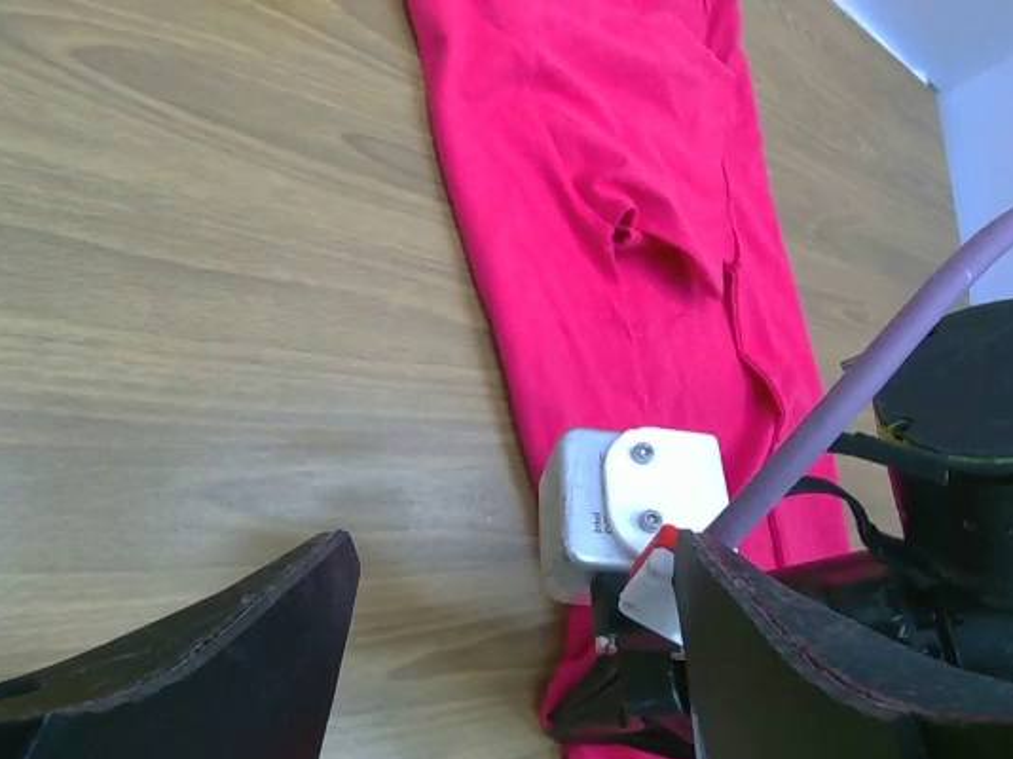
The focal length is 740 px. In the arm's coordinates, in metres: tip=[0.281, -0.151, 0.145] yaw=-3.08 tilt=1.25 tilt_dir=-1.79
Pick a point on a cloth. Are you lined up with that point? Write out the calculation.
Cloth: pixel (596, 122)
Spot straight below the gripper: (267, 594)
Offset right in the picture ≈ 0.136 m
Offset up in the picture ≈ 0.245 m
Picture right, in the arm's axes = (cos(yaw), sin(yaw)) = (cos(-3.08), sin(-3.08)) = (-0.998, -0.062)
Picture up, in the arm's axes = (-sin(yaw), cos(yaw)) = (0.062, -0.998)
Move = offset right * picture right + offset up * picture up = 0.136 * (-0.998, -0.062) + 0.245 * (0.062, -0.998) = (-0.121, -0.253) m
Goal = tip + move = (0.281, -0.151) + (-0.121, -0.253) = (0.160, -0.404) m
Distance to move = sqrt((-0.121)^2 + (-0.253)^2) = 0.280 m
Lined up (within 0.02 m)? 0.280 >= 0.02, so no
